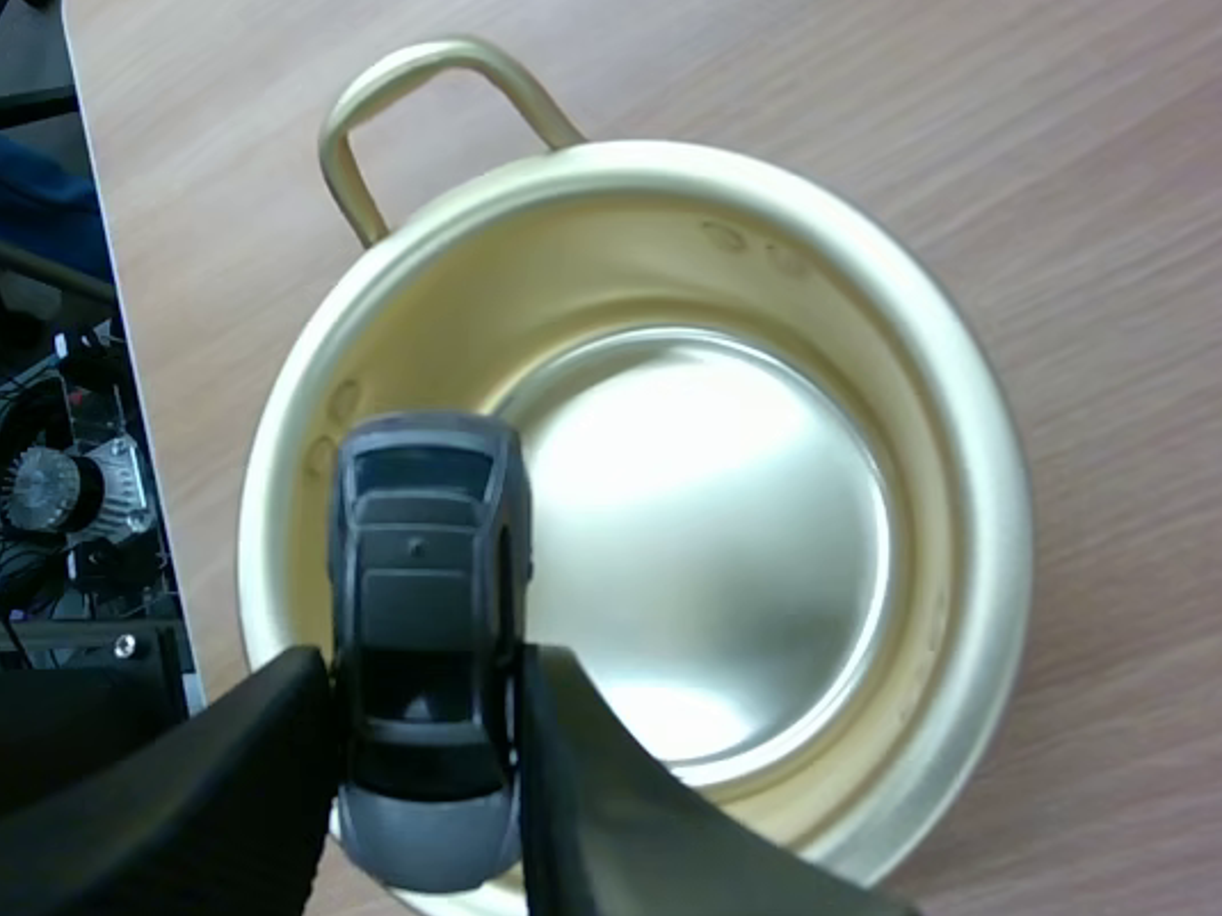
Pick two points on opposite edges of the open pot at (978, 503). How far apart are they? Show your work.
True size ≈ 16.3 cm
Opposite edges: (302, 332), (1031, 591)
Size in pixels = sqrt((1031 - 302)^2 + (591 - 332)^2) = 774 px
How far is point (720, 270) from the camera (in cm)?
21.5
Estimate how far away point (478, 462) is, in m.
0.11
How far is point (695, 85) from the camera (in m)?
0.26
